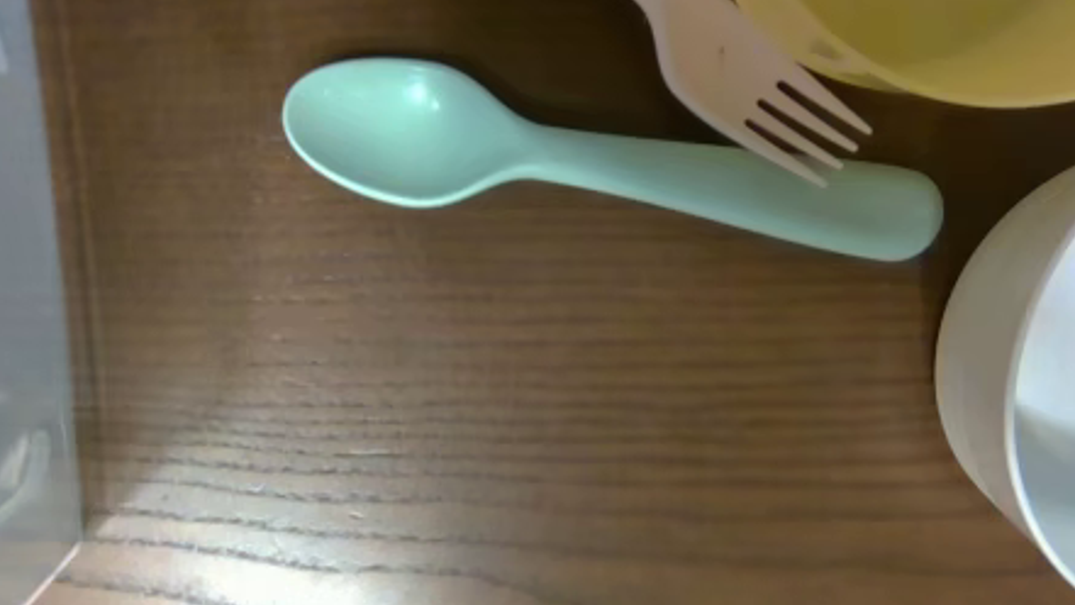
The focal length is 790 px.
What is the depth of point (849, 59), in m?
0.151
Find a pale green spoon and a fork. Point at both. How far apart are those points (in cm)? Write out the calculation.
Pale green spoon: at (400, 125), depth ≈ 18.5 cm
Fork: at (725, 69), depth ≈ 18.6 cm
Gap in the image plane ≈ 7.8 cm
Depth gap = 18.6 - 18.5 = 0.1 cm
Straight-line distance = √(gap in the image plane² + depth gap²) = √(7.8² + 0.1²) = 7.8 cm
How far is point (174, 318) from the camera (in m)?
0.205
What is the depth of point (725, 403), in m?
0.208
